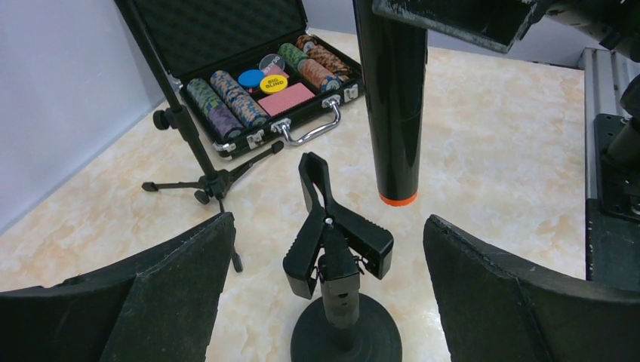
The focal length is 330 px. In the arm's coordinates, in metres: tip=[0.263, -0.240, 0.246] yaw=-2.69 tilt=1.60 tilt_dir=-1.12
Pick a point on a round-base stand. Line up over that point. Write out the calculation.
Round-base stand: at (367, 342)
Going straight down, the gripper lands at: (326, 229)
Gap right in the image ≈ 0.017 m
Gap up in the image ≈ 0.008 m (as if seen from straight overhead; perspective puts the point's pixel below the landing spot)
Image right, in the arm's axes = (cos(yaw), sin(yaw)) = (cos(-2.69), sin(-2.69)) = (-0.900, -0.436)
Image up, in the arm's axes = (-sin(yaw), cos(yaw)) = (0.436, -0.900)
Move = gap right × image right + gap up × image up = 0.017 × (-0.900, -0.436) + 0.008 × (0.436, -0.900) = (-0.012, -0.015) m
Target = tip + move = (0.263, -0.240) + (-0.012, -0.015) = (0.251, -0.255) m
Distance to move = √((-0.012)² + (-0.015)²) = 0.019 m
Lined up before the move (within 0.02 m)? 0.019 < 0.02, so yes
